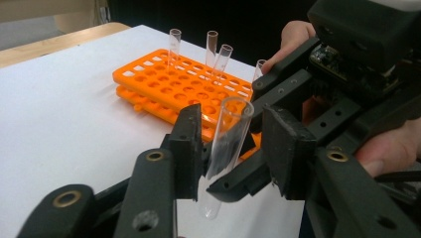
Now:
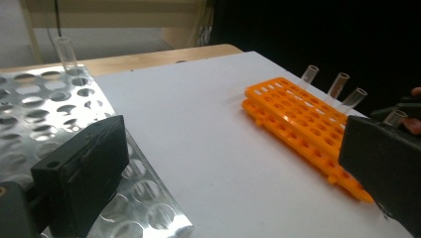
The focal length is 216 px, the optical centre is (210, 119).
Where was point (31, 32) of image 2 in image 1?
out of view
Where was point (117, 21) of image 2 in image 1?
out of view
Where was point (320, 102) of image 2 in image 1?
[204, 67]
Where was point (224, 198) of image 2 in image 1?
hidden
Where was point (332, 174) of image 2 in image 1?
hidden
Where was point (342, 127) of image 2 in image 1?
[225, 89]
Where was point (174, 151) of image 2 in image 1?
[16, 179]
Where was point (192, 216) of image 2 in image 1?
out of view
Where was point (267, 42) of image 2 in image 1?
[172, 11]
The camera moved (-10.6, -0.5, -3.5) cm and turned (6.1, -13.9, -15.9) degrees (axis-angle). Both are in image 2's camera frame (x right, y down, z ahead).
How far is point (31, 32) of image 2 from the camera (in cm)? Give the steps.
Match in image 1: out of view, so can't triangulate
Depth: about 123.1 cm
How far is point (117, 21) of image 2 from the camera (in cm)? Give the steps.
Match in image 1: out of view, so can't triangulate
Depth: about 148.2 cm
